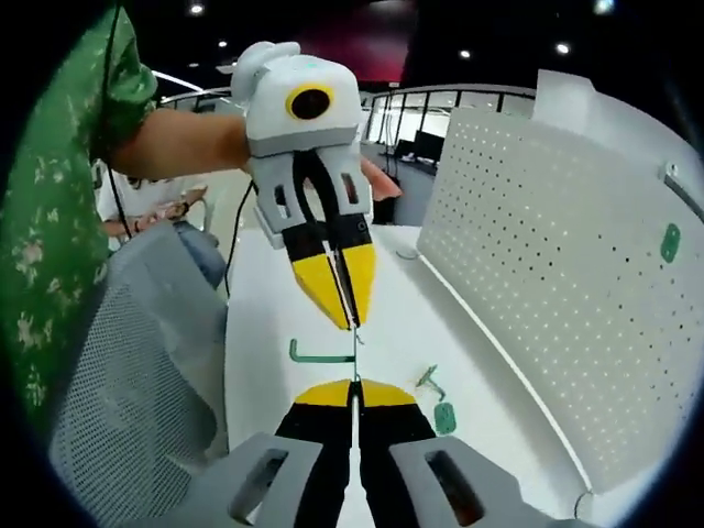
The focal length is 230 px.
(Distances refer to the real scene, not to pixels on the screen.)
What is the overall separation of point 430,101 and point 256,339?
18.289 feet

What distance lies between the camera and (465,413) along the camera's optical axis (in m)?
0.242

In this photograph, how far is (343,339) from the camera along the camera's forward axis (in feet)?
1.073

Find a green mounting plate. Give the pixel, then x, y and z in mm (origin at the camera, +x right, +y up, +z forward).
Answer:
[446,418], at (112, -181, 230)

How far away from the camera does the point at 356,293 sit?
0.443ft

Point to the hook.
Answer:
(319, 359)

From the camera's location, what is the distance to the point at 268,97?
9.5 cm

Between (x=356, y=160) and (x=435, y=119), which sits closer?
(x=356, y=160)

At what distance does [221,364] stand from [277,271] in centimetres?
21.5

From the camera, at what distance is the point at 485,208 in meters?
0.355

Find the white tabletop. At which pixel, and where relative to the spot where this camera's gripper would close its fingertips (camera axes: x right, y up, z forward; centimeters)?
(263, 320), offset (-15.2, -1.9, 20.2)

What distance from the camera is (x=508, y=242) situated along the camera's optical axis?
31.7cm

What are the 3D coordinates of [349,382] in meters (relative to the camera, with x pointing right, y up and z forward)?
(-0.003, -0.055, 0.107)

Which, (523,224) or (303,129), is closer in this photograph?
(303,129)

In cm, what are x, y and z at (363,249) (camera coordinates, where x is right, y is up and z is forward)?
(0.5, 1.4, 13.9)

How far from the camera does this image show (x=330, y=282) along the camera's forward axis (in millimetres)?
131

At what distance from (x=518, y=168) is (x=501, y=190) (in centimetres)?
5.3

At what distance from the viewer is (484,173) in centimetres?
34.3

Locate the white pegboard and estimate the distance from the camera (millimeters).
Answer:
(550, 275), 246 millimeters

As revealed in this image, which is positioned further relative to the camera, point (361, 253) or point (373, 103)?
point (373, 103)
